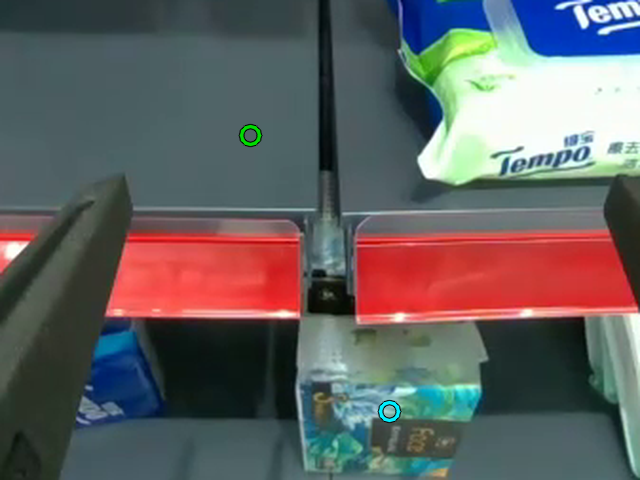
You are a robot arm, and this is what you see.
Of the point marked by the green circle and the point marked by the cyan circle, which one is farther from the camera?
The point marked by the cyan circle, I'd say.
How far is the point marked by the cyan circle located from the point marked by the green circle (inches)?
11.4 inches
